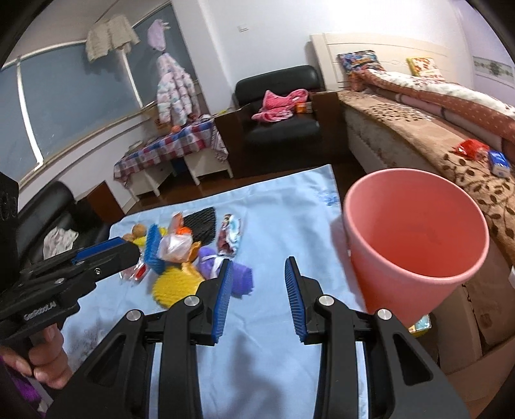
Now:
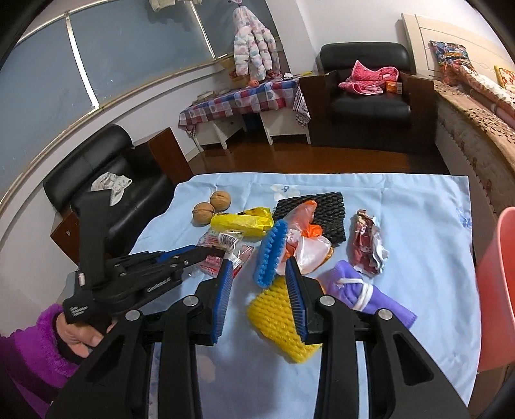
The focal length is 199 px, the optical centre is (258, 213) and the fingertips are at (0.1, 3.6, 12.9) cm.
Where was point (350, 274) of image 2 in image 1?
[209, 254]
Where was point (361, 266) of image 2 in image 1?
[225, 251]
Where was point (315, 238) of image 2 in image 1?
[180, 235]
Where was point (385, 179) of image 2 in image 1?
[251, 189]
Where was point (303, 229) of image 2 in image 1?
[173, 231]
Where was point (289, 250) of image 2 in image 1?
[165, 245]
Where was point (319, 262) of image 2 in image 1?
[186, 250]
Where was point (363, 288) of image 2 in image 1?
[215, 260]
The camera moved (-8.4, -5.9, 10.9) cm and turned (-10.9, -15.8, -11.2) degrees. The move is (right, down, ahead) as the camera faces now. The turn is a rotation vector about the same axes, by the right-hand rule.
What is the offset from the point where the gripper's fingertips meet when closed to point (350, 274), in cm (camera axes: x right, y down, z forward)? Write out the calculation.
Match in image 1: (209, 254)
Lens distortion: too large to triangulate
Depth by eye ≈ 16.6 cm
Right of the camera ≈ 8.6 cm
Down from the camera ≈ 5.7 cm
Offset = (right, down, depth) − fingertips = (8.6, 5.7, 16.6) − (0.1, 3.6, 12.9) = (8.5, 2.1, 3.7) cm
Between the fingers? no
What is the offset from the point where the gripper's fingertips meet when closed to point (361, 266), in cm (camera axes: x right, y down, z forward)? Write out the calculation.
Match in image 1: (225, 251)
Lens distortion: too large to triangulate
Depth by eye ≈ 18.8 cm
Right of the camera ≈ 11.2 cm
Down from the camera ≈ 5.8 cm
Offset = (right, down, depth) − fingertips = (11.2, 5.8, 18.8) − (0.1, 3.6, 12.9) = (11.1, 2.2, 5.9) cm
Between the fingers? no
